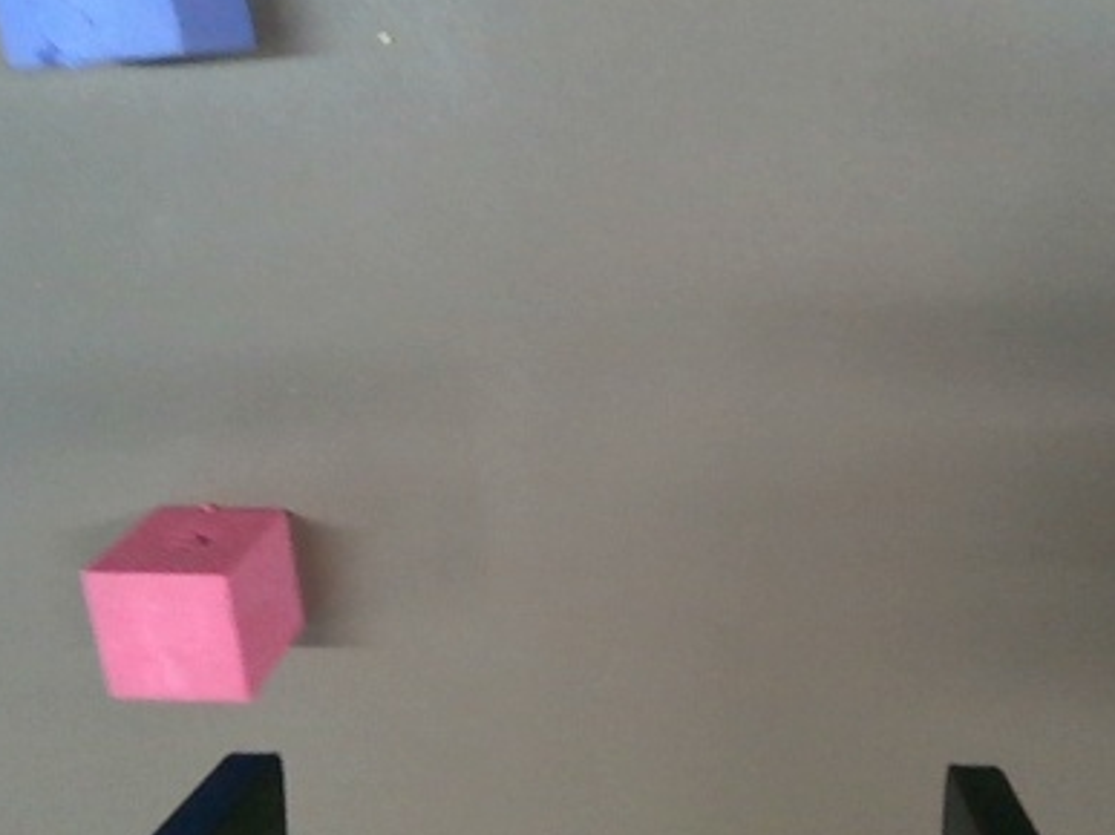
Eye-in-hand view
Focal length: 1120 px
<question>For my lab report, what is the width of the pinkish-red block?</question>
<answer>roughly 3.4 inches</answer>
